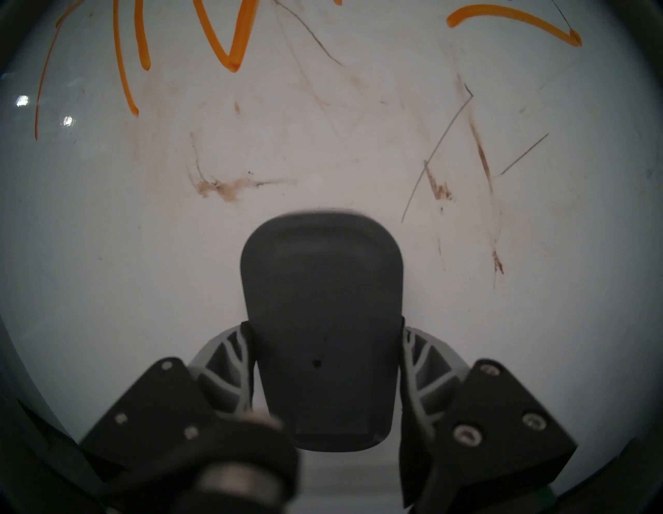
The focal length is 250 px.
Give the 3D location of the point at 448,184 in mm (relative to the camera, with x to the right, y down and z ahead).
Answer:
(47, -27, 96)

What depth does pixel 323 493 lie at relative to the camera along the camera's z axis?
176 mm

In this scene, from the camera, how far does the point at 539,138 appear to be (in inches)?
3.46

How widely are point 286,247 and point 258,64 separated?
0.225 ft

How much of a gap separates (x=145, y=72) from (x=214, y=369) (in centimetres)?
12.1

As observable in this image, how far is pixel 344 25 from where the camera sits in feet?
0.261

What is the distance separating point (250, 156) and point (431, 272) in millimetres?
90

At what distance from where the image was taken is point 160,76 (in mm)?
86

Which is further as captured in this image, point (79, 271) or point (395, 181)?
point (79, 271)

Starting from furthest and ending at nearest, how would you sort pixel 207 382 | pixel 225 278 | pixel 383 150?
pixel 225 278 → pixel 383 150 → pixel 207 382

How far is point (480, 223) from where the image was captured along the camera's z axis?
0.330 ft

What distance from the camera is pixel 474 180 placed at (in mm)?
95

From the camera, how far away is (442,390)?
2.81 inches

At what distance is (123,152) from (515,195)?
0.554 feet

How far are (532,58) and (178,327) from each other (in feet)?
0.669

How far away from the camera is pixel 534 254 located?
104 mm

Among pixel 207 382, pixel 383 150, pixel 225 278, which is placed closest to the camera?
pixel 207 382

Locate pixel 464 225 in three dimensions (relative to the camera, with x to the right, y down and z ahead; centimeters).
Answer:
(5.7, -1.1, 10.1)

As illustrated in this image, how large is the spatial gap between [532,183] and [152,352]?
0.687ft

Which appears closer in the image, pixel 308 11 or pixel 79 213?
pixel 308 11

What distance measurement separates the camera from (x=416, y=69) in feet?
0.273

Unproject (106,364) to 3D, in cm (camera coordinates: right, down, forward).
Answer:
(-14.7, 7.4, 13.9)

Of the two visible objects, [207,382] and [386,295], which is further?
[386,295]
